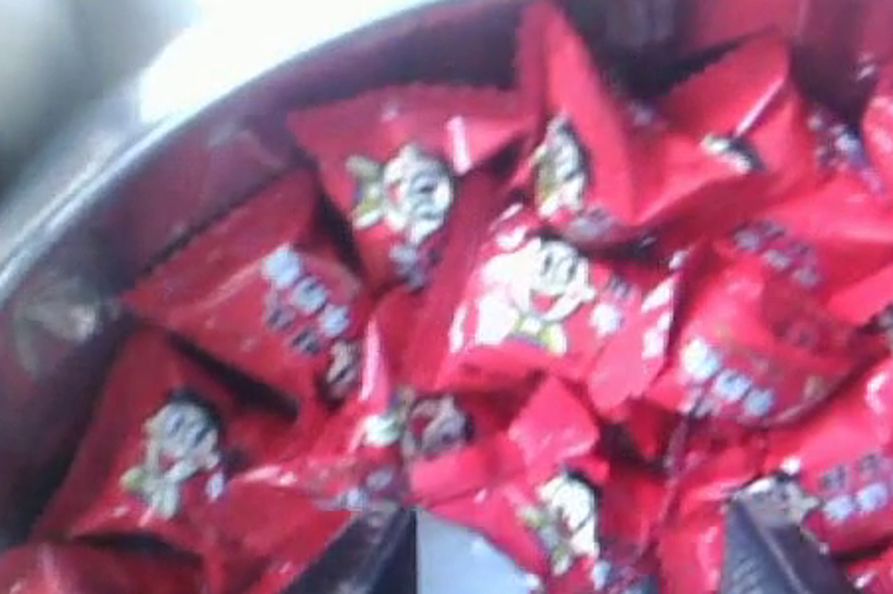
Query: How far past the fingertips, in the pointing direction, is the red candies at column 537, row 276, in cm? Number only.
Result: 2
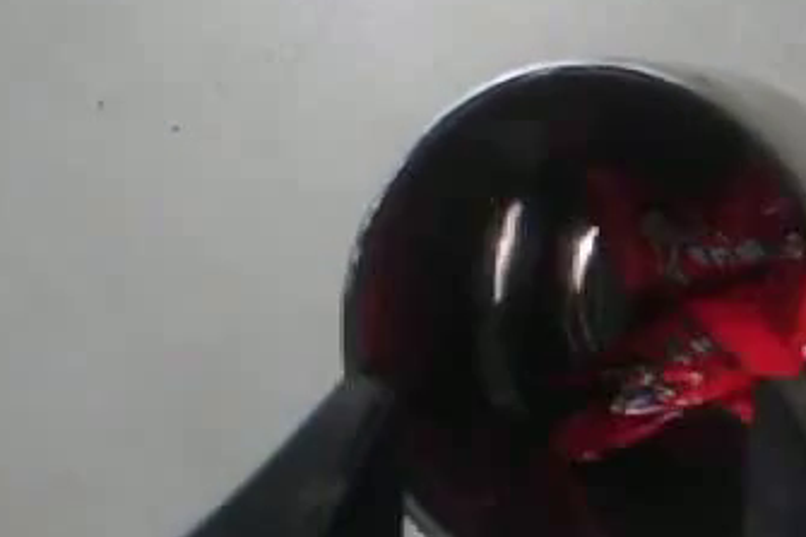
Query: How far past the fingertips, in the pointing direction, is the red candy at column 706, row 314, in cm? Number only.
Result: 6
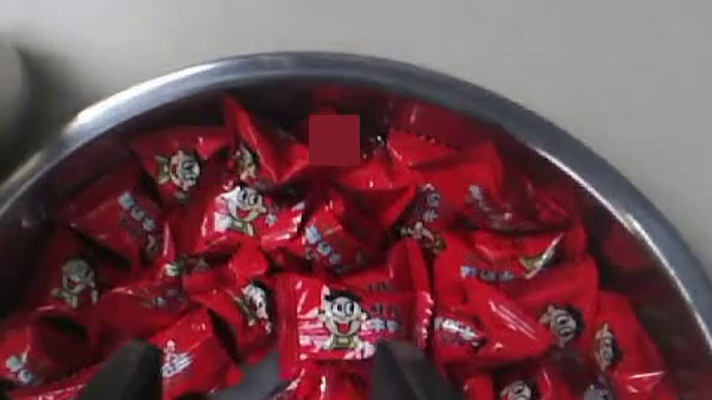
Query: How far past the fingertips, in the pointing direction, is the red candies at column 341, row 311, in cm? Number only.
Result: 7
